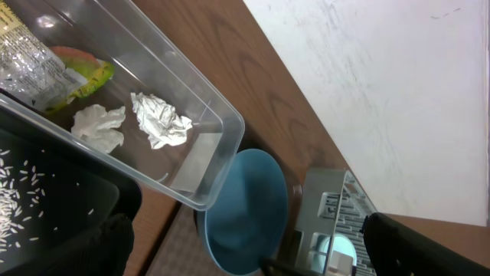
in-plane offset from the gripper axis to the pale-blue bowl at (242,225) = 0.009 metres left and 0.271 metres down
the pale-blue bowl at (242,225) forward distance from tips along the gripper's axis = 0.269 metres
